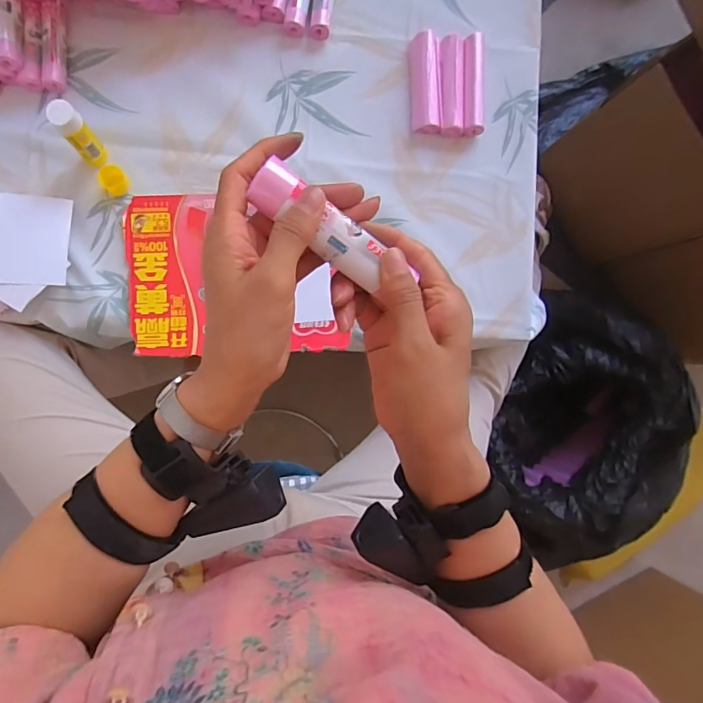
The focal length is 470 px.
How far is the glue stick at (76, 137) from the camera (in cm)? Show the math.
Opposite edges: (50, 101), (105, 163)
Physical size ≈ 9.4 cm
Size in pixels = √((105 - 50)² + (163 - 101)²) = 83 px
Depth = focal length · physical size / size in pixels = 470 · 9.4 / 83 = 53.2 cm
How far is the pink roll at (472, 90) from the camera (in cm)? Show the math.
Opposite edges: (474, 32), (473, 136)
Physical size ≈ 13.1 cm
Size in pixels = √((474 - 473)² + (136 - 32)²) = 104 px
Depth = focal length · physical size / size in pixels = 470 · 13.1 / 104 = 59.2 cm
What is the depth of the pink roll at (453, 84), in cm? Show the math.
Opposite edges: (452, 33), (451, 136)
Physical size ≈ 13.0 cm
Size in pixels = √((452 - 451)² + (136 - 33)²) = 103 px
Depth = focal length · physical size / size in pixels = 470 · 13.0 / 103 = 59.3 cm
